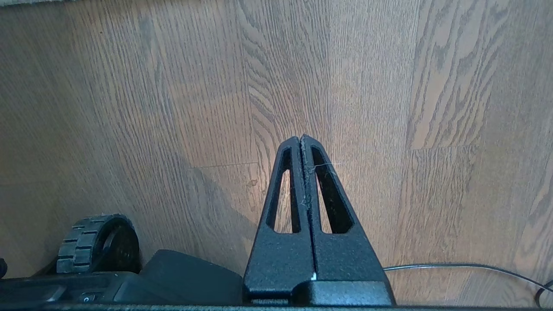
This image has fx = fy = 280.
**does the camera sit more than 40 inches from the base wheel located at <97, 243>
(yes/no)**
no

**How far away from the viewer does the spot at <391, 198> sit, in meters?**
Roughly 0.495 meters from the viewpoint.

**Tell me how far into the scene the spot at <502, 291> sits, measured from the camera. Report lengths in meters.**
Depth: 0.593 meters.

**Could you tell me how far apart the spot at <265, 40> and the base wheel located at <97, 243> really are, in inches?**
They're about 15.8 inches apart.

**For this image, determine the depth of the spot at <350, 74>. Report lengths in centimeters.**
Approximately 41.3 centimeters.

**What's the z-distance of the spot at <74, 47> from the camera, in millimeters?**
Maybe 404 millimeters.

